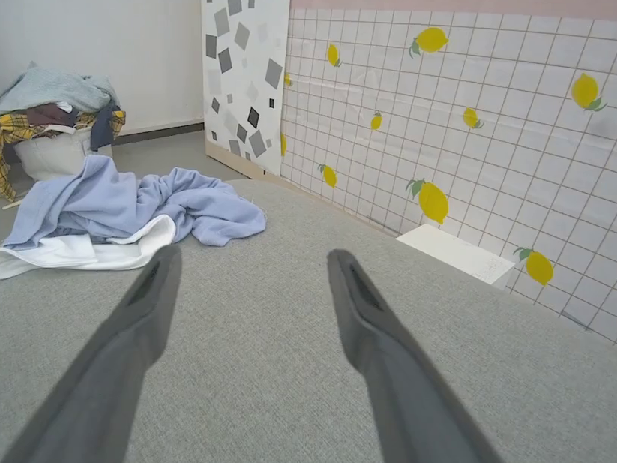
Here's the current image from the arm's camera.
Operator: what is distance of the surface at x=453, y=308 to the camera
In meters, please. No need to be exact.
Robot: Depth: 0.38 meters.
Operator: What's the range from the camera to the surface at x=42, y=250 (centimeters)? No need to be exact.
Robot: The depth is 36 centimeters.
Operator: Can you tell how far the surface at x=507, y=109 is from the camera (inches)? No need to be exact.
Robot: I'd estimate 32 inches.
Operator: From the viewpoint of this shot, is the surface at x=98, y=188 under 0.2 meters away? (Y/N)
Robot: N
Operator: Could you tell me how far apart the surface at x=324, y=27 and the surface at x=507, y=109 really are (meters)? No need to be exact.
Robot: Roughly 0.53 meters in a straight line.
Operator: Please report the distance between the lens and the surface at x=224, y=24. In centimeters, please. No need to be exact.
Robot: 133 centimeters.
